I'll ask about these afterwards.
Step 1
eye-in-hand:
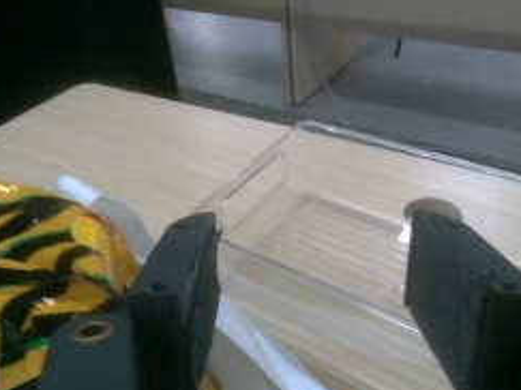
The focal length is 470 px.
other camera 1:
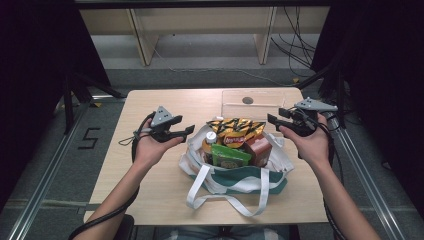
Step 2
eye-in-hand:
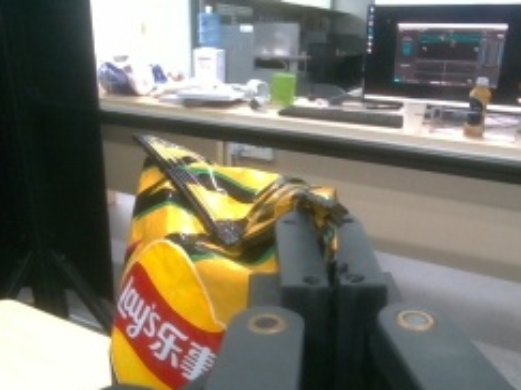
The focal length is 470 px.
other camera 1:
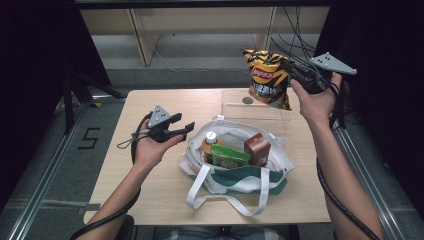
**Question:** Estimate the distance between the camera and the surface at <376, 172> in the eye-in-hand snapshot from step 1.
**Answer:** 46.5 centimetres

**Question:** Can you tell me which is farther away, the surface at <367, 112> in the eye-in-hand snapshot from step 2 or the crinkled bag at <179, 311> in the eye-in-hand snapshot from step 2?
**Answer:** the surface at <367, 112> in the eye-in-hand snapshot from step 2

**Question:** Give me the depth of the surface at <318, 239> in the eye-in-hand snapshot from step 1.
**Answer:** 39.8 centimetres

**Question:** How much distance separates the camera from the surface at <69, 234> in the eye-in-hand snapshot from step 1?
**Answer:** 15.1 centimetres

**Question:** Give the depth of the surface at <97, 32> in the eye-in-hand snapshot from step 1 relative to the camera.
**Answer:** 154.1 centimetres

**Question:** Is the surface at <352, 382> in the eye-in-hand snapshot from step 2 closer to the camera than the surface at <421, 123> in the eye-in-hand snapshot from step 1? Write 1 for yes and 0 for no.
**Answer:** 1

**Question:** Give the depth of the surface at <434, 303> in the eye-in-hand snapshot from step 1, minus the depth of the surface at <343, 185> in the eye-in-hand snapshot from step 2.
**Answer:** -148.5 centimetres

